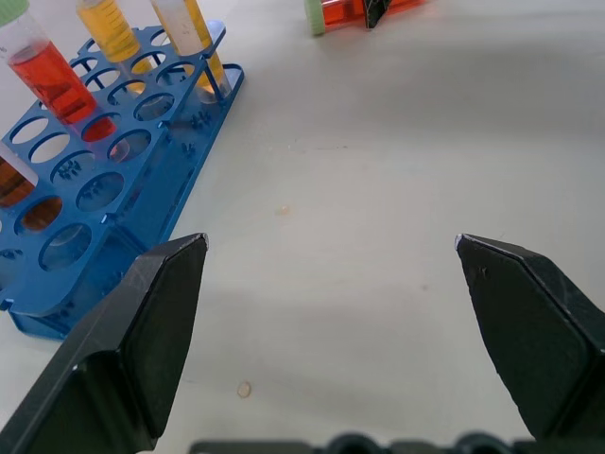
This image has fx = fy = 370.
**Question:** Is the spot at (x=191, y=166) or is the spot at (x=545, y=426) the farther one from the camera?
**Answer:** the spot at (x=191, y=166)

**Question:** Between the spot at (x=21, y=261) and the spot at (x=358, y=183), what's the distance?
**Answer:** 18.8 centimeters

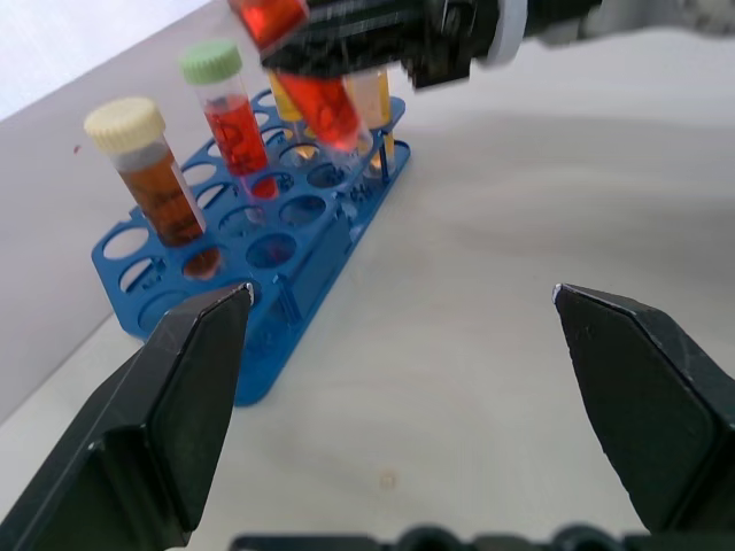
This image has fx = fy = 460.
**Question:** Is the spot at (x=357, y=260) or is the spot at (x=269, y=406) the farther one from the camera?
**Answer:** the spot at (x=357, y=260)

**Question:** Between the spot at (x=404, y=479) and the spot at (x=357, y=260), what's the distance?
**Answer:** 14.7 centimeters

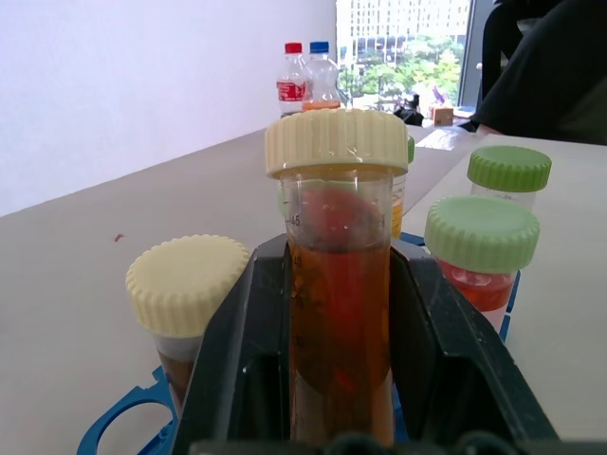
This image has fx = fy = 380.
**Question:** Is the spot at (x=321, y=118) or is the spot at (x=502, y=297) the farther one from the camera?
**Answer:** the spot at (x=502, y=297)

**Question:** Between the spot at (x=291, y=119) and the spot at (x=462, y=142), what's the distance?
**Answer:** 67.0 centimeters

